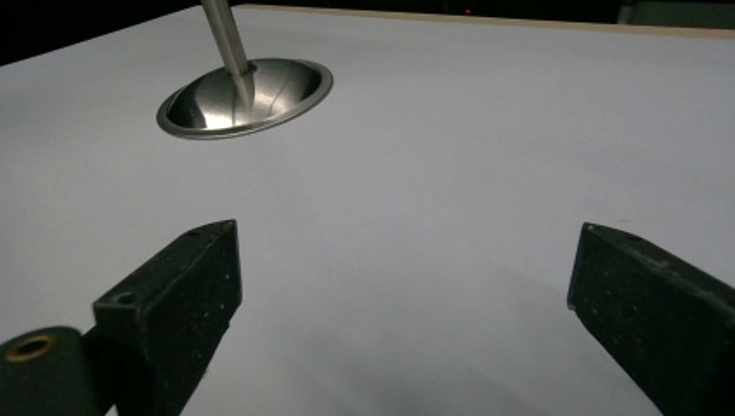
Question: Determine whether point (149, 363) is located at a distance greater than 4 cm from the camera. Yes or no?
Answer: yes

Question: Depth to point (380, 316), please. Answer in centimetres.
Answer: 14.6 cm

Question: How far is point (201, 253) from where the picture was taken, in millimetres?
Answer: 68 mm

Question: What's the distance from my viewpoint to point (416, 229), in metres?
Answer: 0.179 m

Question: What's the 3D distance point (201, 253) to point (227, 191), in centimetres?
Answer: 16.4 cm

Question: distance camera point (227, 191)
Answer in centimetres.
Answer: 22.3 cm

